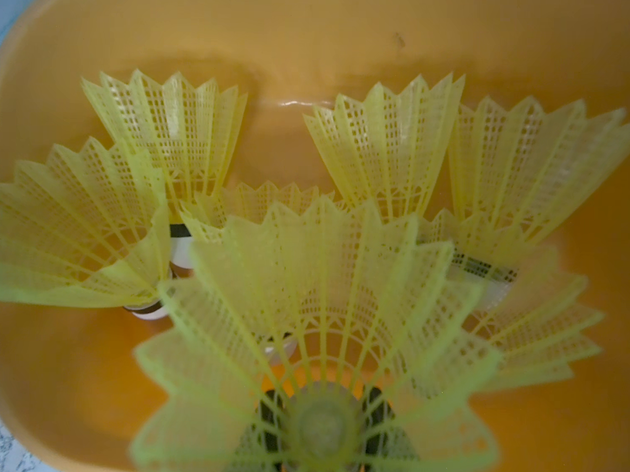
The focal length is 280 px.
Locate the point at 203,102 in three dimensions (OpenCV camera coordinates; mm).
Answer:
(-48, -54, 123)

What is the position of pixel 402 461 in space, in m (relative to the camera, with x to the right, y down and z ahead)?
(0.020, 0.047, 0.063)

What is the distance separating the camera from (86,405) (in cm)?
11.1

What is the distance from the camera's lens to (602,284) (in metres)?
0.118

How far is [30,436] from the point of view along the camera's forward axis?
9.7 centimetres

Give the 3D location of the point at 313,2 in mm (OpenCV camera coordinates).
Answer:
(-1, -77, 101)

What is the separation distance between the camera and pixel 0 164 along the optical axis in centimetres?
9.9

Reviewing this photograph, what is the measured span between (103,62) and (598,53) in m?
0.182

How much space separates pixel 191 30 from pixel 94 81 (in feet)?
0.140

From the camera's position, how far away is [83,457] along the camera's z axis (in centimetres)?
9.8

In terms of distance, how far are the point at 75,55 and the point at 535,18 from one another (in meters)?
0.165

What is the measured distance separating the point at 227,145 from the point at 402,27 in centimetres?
8.7

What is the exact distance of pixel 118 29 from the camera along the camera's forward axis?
0.107 m

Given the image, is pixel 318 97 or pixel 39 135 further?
pixel 318 97

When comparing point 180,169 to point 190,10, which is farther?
point 180,169

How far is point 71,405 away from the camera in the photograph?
109mm

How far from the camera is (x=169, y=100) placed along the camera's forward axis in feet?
0.386

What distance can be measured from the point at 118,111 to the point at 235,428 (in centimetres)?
11.5

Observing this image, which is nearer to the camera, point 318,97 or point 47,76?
point 47,76

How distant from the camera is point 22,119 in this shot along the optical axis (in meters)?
0.103

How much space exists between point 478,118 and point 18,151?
6.65 inches
